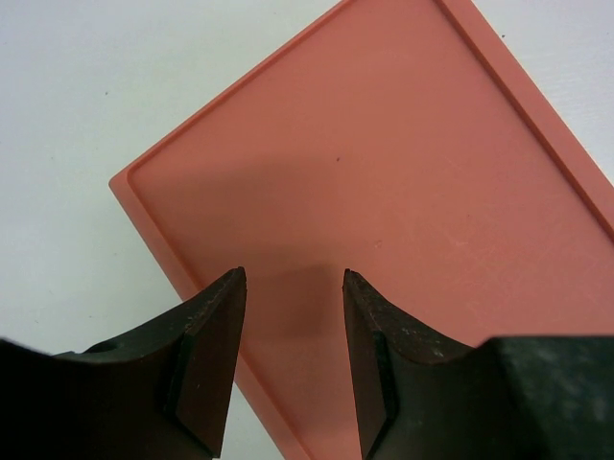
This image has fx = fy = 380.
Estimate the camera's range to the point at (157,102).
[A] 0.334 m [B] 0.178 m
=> [A] 0.334 m
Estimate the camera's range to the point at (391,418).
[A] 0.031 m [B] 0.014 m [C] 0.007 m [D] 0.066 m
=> [D] 0.066 m
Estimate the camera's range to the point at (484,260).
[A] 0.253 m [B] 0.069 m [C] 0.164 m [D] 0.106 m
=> [C] 0.164 m
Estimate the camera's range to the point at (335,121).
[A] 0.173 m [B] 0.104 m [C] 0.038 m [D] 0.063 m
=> [A] 0.173 m
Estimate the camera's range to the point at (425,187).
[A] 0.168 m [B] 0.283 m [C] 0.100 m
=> [A] 0.168 m
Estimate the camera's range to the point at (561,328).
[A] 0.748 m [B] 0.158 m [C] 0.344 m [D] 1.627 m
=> [B] 0.158 m
